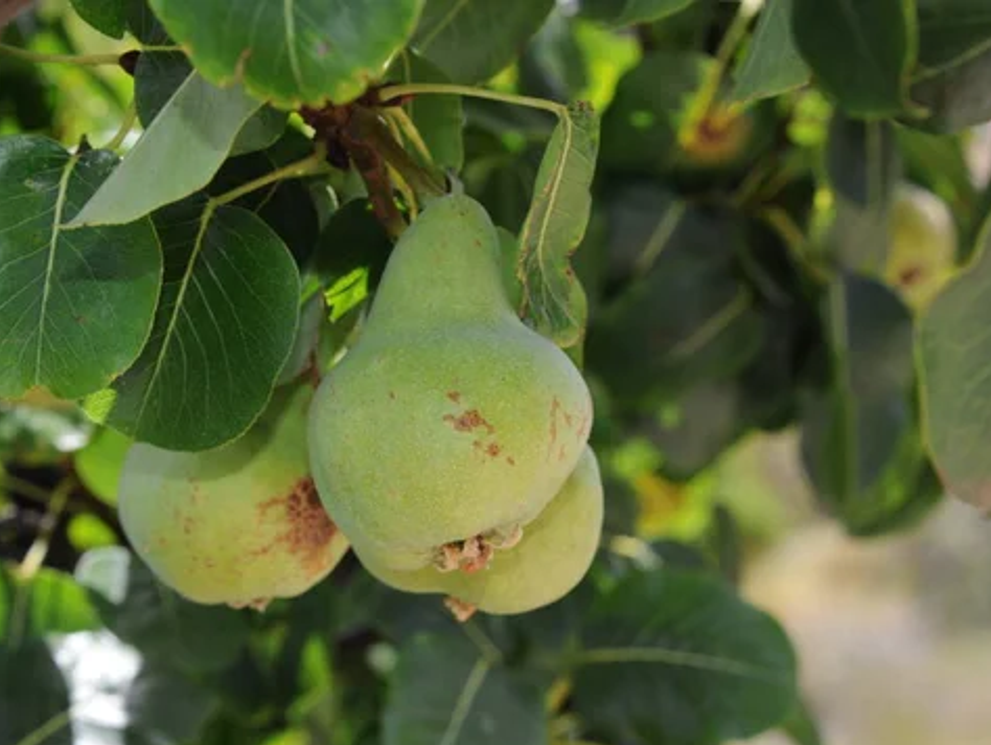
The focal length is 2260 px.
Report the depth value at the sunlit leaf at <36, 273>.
48.5cm, roughly.
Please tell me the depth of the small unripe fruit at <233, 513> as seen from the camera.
Approximately 52.6cm.
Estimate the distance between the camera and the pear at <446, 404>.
I'd say 46.2cm.
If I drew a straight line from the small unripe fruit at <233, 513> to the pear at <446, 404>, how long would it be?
It comes to 8.5cm.
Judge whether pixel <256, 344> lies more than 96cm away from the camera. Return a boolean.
false
